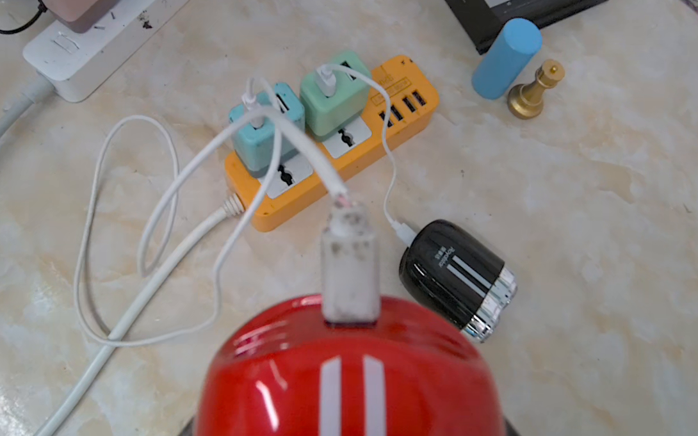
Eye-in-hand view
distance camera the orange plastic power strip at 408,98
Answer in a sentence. The orange plastic power strip at 408,98 sits about 314 mm away.
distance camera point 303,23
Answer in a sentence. Point 303,23 sits about 357 mm away.
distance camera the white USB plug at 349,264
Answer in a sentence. The white USB plug at 349,264 sits about 75 mm away.
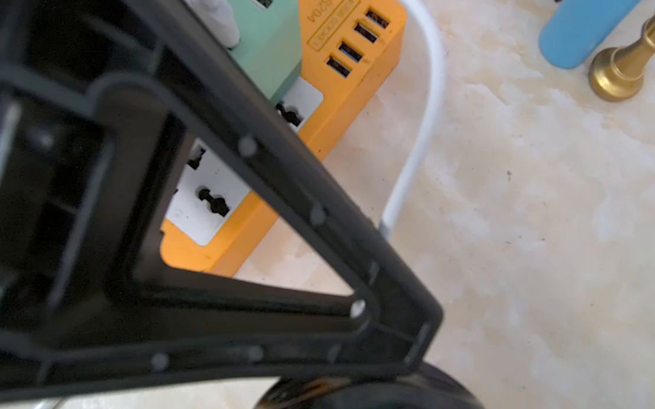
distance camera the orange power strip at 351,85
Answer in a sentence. The orange power strip at 351,85 sits about 191 mm away.
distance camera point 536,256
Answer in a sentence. Point 536,256 sits about 195 mm away.
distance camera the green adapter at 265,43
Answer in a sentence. The green adapter at 265,43 sits about 140 mm away.
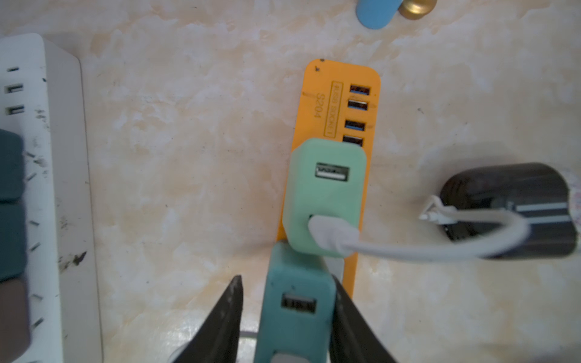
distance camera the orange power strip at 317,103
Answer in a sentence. The orange power strip at 317,103 sits about 128 mm away.
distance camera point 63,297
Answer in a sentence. Point 63,297 sits about 123 mm away.
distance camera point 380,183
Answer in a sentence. Point 380,183 sits about 154 mm away.
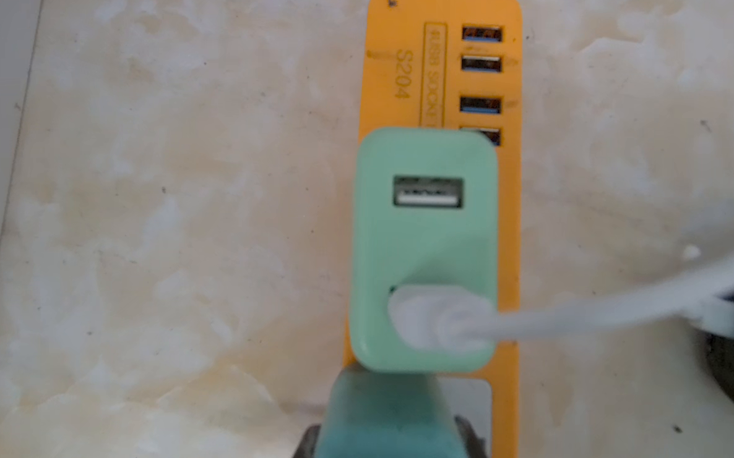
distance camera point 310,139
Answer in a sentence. Point 310,139 sits about 156 mm away.
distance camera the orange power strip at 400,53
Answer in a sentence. The orange power strip at 400,53 sits about 127 mm away.
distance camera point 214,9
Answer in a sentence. Point 214,9 sits about 163 mm away.
